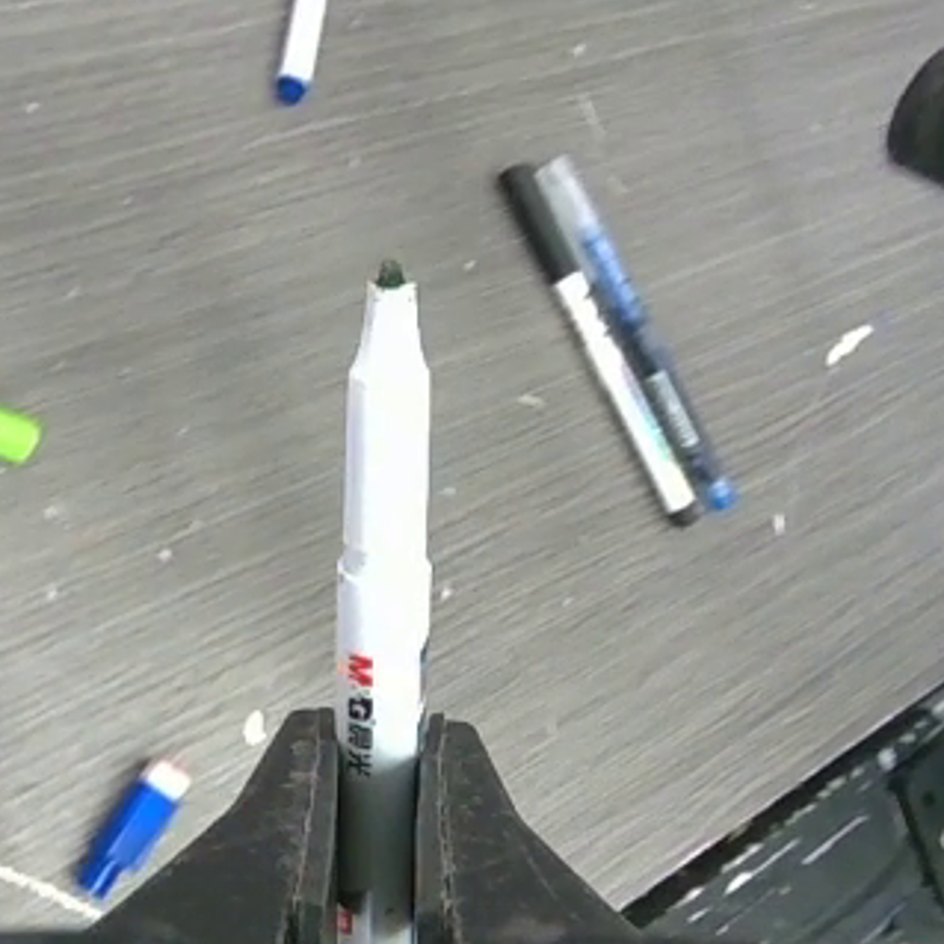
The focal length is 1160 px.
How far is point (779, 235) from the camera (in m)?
0.469
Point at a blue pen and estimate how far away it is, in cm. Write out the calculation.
Pixel: (584, 232)
Endpoints: (550, 165), (725, 507)
Span in the image = sqrt((725 - 550)^2 + (507 - 165)^2) = 384 px
Physical span ≈ 14.0 cm
Distance from the camera = focal length * physical span / span in the image = 1160 * 14.0 / 384 = 42.3 cm
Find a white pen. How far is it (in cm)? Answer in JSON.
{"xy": [389, 389], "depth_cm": 11.0}
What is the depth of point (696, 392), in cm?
44.1
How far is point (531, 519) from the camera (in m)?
0.398
